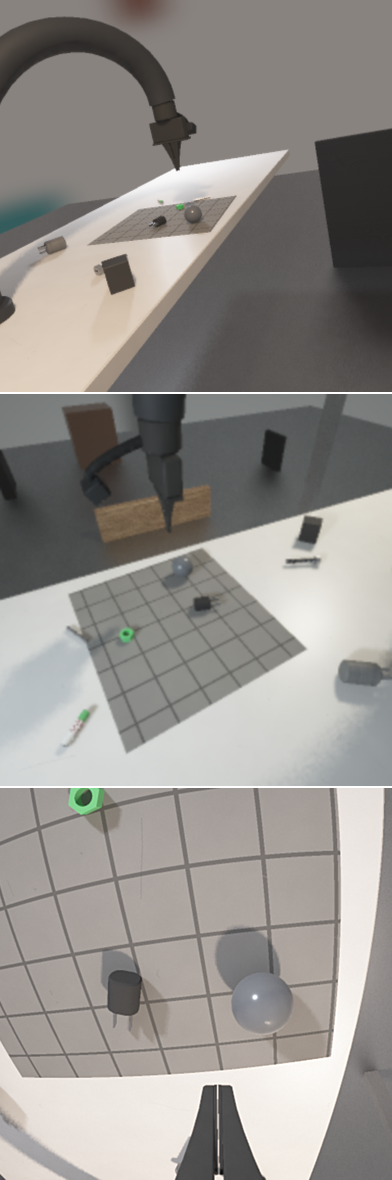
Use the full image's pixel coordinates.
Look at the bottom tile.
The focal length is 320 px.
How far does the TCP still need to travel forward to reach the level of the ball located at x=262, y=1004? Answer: Looks like 8.4 cm.
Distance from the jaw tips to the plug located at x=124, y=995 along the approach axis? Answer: About 10.5 cm, forward only.
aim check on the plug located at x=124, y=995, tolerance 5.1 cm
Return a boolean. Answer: False
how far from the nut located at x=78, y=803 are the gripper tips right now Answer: About 17.9 cm from the nut located at x=78, y=803.
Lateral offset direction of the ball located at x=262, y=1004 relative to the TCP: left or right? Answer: For the ball located at x=262, y=1004, it's right.
